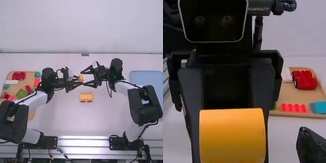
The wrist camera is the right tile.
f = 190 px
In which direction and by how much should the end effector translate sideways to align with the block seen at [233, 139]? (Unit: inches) Right 0.2 in
